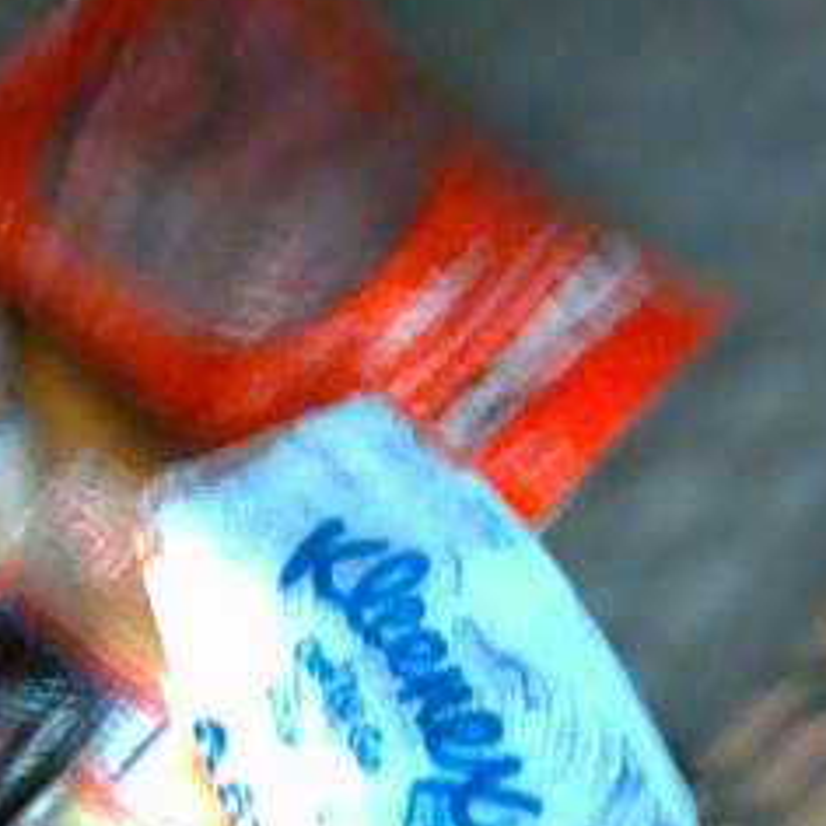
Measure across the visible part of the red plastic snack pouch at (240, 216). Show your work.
Real size ≈ 15.6 cm
Edge pixels: (34, 39), (566, 495)
Apparent size = √((566 − 34)² + (495 − 39)²) = 701 px
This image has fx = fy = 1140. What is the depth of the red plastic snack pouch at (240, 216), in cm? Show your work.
Depth = focal length × real size ÷ apparent size = 1140 × 15.6 ÷ 701 = 25.4 cm
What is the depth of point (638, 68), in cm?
28.5
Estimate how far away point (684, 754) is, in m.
0.29
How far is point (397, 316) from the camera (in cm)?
25.7
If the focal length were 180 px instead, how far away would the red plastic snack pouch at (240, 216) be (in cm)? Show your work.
Depth = focal length × real size ÷ apparent size = 180 × 15.6 ÷ 701 = 4.0 cm
